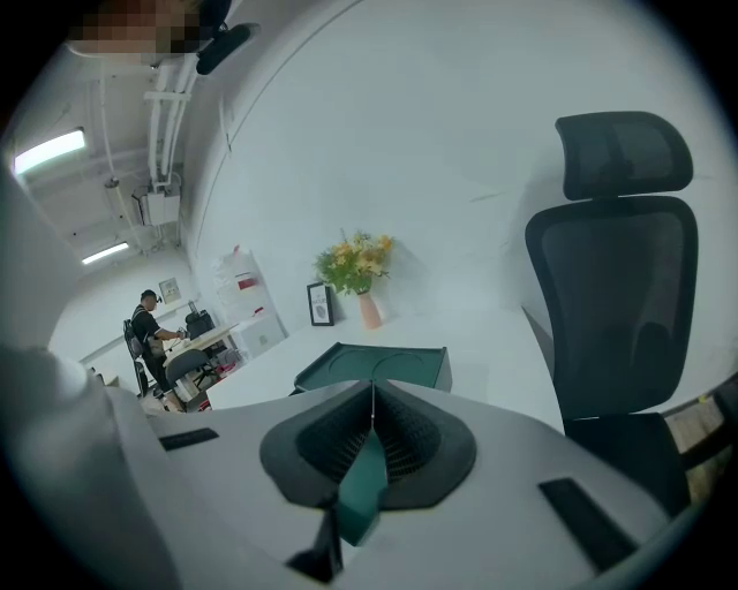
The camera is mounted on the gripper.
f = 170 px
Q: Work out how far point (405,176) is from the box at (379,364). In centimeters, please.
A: about 50cm
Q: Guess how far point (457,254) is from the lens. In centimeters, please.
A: about 46cm
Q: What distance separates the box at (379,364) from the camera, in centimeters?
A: about 28cm
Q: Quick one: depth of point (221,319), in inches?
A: about 99in
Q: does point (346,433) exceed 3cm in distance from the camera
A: yes
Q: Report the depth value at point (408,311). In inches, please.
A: about 24in
